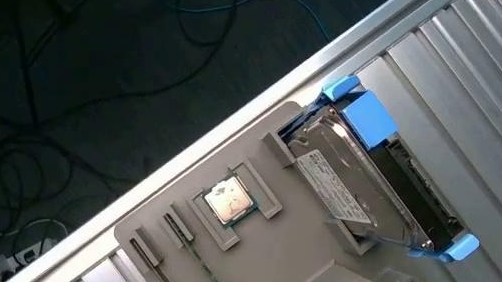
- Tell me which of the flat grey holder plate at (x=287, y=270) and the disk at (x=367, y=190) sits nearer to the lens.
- I'd say the disk.
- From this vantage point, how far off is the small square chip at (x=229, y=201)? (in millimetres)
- Maybe 349 mm.
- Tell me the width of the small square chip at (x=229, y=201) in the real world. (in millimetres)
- roughly 36 mm
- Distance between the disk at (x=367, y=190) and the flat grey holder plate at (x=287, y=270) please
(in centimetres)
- roughly 14.5 cm
